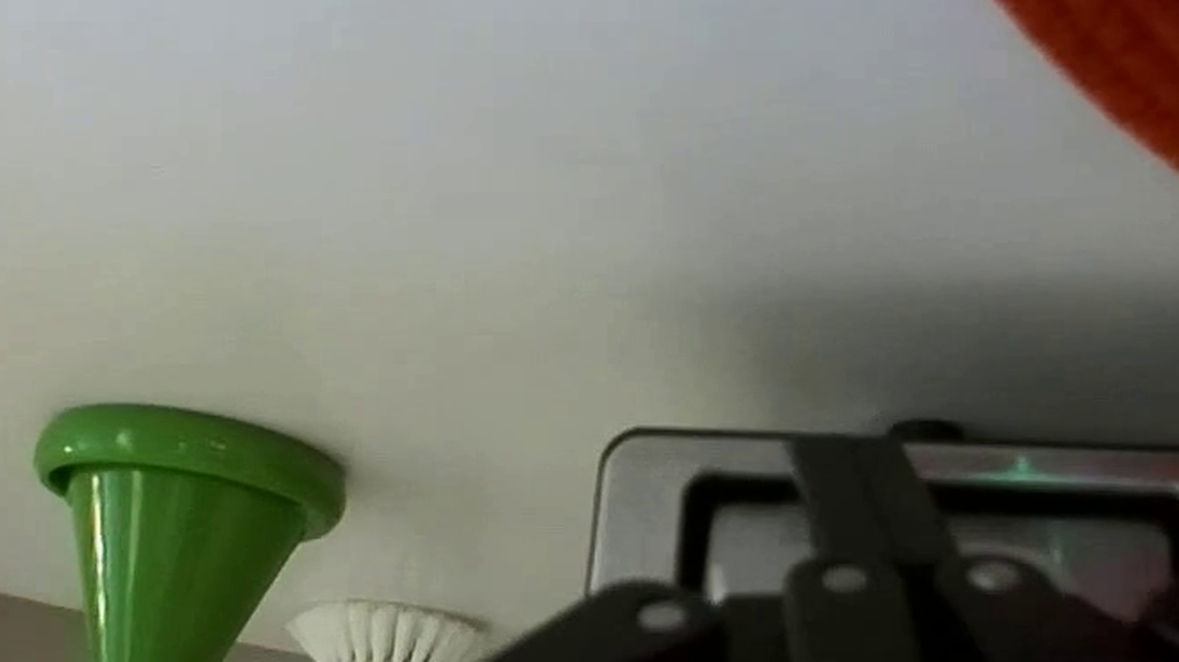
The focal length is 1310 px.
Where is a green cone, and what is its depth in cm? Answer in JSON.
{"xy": [199, 495], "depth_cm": 28.4}
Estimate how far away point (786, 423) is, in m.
0.250
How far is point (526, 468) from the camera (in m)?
0.293
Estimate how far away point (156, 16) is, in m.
0.147
